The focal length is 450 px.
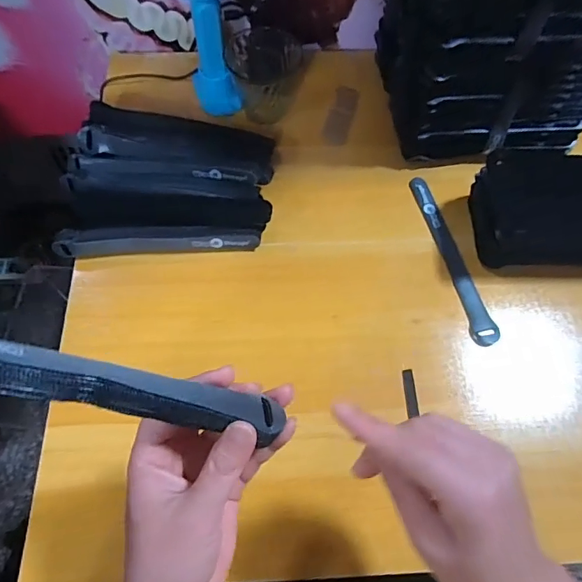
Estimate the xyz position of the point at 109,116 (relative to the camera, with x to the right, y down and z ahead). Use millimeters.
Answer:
(-205, -198, 509)

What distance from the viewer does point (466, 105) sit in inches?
18.81

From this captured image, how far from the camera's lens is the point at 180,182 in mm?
473

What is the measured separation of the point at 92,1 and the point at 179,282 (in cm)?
44.1

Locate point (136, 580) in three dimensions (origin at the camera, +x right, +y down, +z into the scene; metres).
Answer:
(-0.077, 0.144, 0.223)

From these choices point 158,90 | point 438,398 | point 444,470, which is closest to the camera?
point 444,470

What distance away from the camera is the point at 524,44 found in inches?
17.28

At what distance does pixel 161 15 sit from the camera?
619 millimetres

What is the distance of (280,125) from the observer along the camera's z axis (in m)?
0.556

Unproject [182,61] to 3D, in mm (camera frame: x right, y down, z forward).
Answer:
(-154, -325, 637)

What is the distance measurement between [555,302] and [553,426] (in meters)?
0.126

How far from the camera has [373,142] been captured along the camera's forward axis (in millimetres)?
555

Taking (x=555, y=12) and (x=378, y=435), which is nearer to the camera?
(x=378, y=435)

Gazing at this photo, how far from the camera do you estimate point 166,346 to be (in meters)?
0.441

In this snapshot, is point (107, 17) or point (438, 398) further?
point (107, 17)

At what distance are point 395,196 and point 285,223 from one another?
0.130 meters

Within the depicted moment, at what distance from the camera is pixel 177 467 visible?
250 millimetres

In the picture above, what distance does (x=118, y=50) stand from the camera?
65.6cm

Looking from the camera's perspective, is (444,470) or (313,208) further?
(313,208)

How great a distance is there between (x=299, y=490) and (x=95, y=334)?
23.8 cm

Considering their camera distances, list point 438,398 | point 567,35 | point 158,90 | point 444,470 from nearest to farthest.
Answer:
point 444,470
point 438,398
point 567,35
point 158,90

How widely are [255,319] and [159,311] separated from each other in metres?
0.095

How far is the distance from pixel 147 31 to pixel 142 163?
281mm
